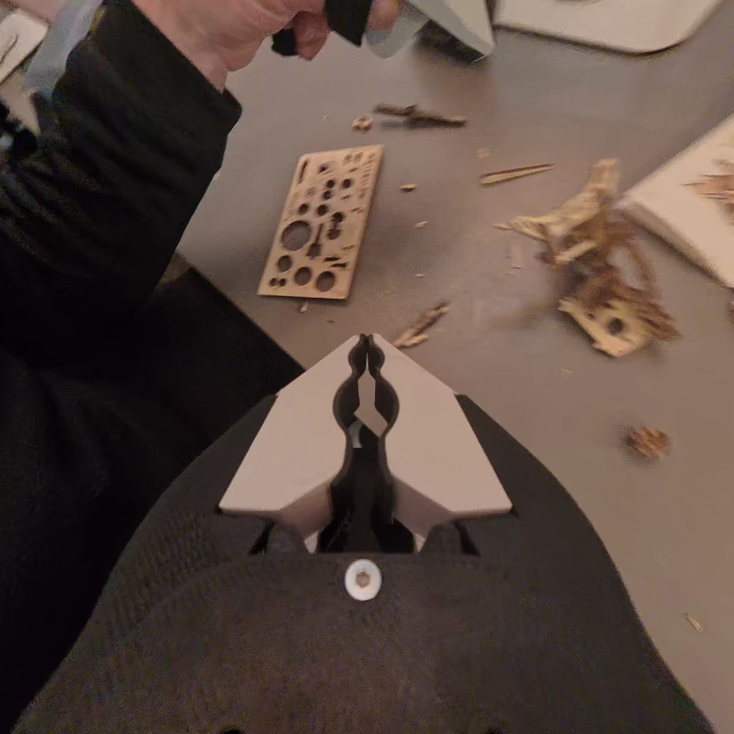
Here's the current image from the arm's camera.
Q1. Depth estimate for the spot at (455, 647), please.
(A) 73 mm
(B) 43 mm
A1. (B) 43 mm

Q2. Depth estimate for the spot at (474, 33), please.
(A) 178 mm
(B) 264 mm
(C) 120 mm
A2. (A) 178 mm

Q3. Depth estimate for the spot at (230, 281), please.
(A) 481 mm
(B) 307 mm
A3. (B) 307 mm

